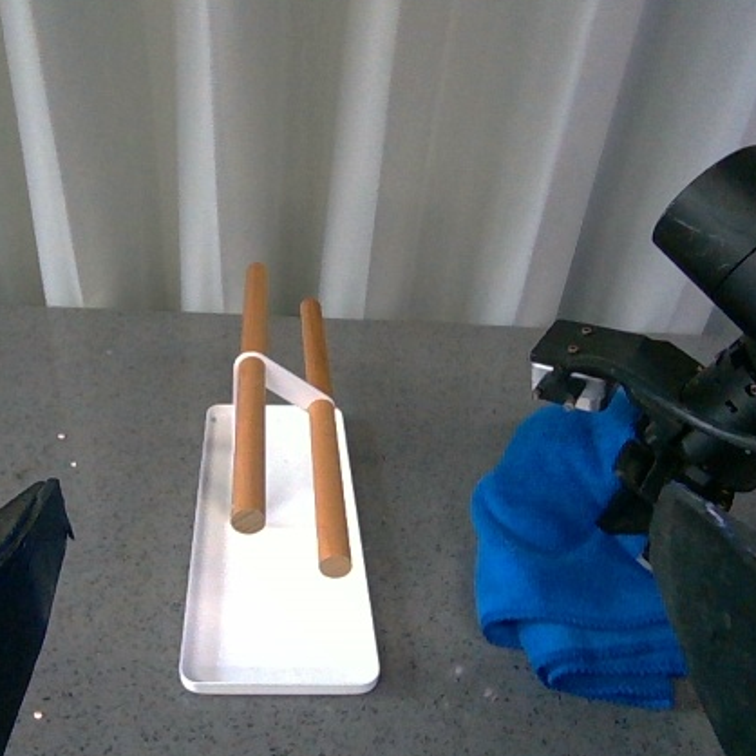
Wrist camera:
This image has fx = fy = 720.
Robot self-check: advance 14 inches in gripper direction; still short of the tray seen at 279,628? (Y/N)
N

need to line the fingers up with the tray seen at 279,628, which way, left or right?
left

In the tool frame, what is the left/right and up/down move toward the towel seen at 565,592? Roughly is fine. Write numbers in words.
right: five inches, down: nine inches

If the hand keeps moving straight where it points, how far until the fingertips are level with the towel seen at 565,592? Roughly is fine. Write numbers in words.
seven inches

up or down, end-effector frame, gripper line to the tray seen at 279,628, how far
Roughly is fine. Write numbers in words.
down: eleven inches

